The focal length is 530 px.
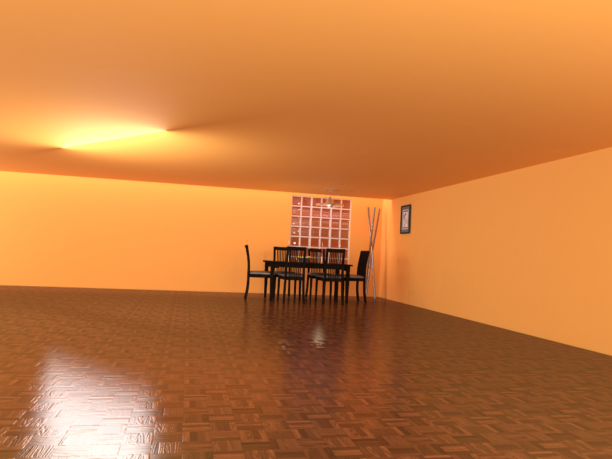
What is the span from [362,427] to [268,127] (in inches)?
107

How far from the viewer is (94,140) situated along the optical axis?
5.21 metres

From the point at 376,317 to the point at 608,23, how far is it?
14.8ft

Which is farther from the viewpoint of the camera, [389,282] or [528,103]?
[389,282]

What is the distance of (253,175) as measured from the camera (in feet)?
23.1

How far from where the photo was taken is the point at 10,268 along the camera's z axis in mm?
8198

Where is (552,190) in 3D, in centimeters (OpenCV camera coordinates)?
(237, -38, 510)

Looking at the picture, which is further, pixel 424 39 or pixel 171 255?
pixel 171 255

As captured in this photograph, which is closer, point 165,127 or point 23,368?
point 23,368

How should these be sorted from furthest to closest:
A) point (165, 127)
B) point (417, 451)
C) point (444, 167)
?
point (444, 167) > point (165, 127) > point (417, 451)

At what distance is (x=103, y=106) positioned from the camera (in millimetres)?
3904

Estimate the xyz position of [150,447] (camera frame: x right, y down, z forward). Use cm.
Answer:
(-54, 76, 186)

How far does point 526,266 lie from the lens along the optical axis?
17.8 ft

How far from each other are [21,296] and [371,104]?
533 cm

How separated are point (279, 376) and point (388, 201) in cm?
664

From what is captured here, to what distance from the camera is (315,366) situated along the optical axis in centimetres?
333

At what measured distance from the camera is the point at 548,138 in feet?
13.8

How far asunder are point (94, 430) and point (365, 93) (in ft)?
7.76

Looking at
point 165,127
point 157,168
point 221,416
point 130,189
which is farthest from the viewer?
point 130,189

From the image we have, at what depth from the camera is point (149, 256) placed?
8.66 meters

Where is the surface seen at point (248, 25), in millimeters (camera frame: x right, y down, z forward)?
(-260, -916, 2387)

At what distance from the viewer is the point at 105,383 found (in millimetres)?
2670

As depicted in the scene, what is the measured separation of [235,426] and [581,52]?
230 cm
